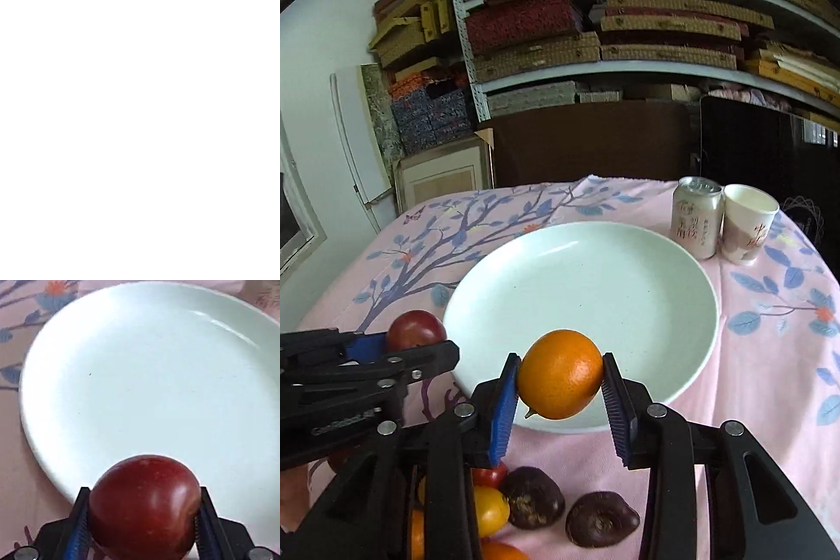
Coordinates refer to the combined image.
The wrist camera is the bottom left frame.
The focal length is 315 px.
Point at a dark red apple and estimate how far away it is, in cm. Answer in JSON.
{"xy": [144, 512], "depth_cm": 9.1}
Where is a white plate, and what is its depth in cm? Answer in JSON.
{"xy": [96, 400], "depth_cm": 23.3}
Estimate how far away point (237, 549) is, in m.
0.08
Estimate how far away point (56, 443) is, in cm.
19.0
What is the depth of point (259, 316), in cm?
29.1
